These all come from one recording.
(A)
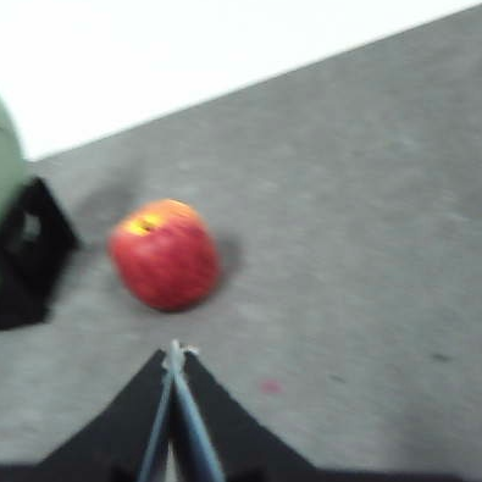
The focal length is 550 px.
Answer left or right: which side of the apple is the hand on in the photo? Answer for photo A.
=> Right.
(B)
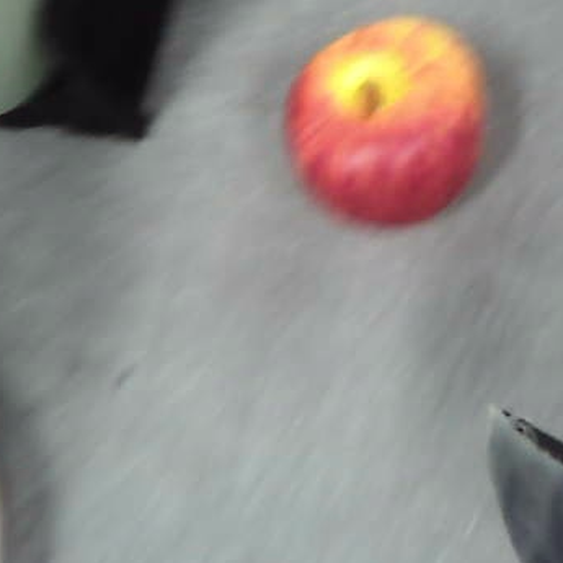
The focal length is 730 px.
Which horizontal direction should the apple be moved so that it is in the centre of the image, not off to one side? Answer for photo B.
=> Left.
